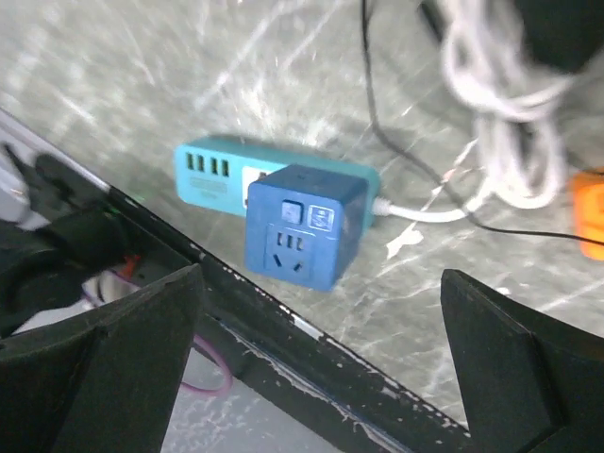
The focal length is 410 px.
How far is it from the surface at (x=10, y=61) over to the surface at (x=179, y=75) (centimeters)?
approximately 18.6 cm
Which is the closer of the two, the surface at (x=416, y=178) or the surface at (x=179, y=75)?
the surface at (x=416, y=178)
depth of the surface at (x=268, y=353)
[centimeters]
approximately 41.5 cm
